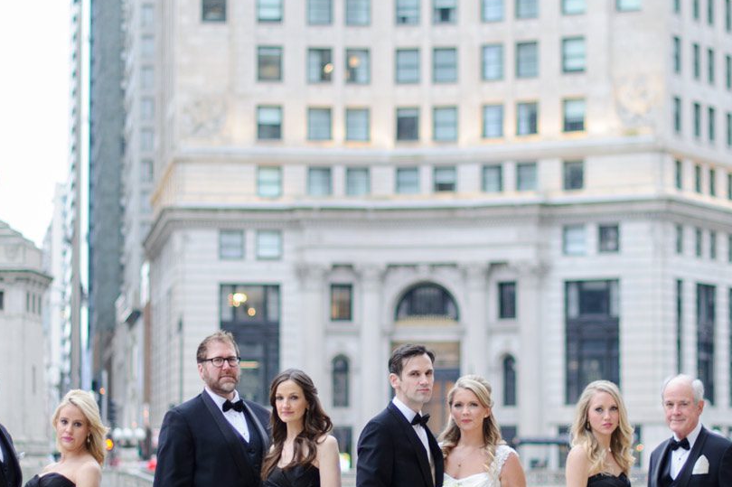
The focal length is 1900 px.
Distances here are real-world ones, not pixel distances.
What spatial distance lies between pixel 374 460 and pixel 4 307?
56478 mm

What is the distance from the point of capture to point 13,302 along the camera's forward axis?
65789mm

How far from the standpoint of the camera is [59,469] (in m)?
11.4

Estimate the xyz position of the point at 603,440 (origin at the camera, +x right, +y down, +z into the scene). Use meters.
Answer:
(1.40, 1.17, 11.18)

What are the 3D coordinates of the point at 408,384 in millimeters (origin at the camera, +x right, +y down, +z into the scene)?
(243, 815, 10966)

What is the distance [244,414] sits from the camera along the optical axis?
1164 cm

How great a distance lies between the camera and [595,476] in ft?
36.9

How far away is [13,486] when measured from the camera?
11.7 m

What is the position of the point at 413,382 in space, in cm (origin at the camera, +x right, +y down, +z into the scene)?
(27, 80, 1097)

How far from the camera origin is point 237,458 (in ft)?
37.2

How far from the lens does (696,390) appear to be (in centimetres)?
1141

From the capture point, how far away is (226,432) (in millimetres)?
11381

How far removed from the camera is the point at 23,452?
201 feet

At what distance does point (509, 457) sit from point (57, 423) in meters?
2.76
